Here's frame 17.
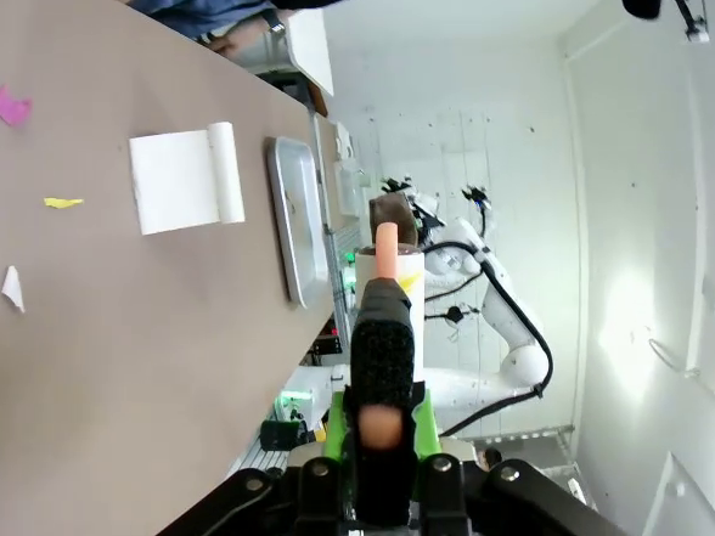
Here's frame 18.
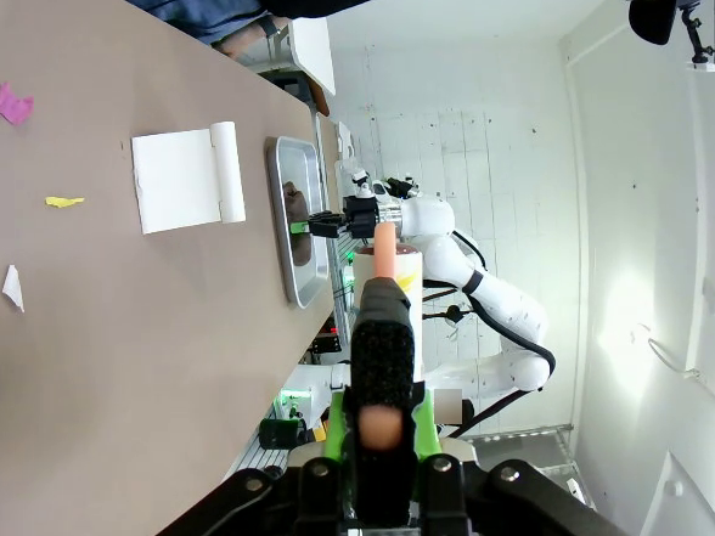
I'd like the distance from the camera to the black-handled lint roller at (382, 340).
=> 111 mm
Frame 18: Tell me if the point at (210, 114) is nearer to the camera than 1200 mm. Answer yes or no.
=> yes
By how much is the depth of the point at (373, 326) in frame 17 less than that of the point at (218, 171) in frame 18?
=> 330 mm
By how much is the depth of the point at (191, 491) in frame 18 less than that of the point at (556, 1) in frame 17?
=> 2185 mm
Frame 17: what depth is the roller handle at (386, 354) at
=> 114 mm
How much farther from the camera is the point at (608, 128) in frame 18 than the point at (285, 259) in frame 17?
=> 1994 mm
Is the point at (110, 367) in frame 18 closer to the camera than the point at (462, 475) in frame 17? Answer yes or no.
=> no
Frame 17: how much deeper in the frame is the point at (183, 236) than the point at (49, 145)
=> 215 mm
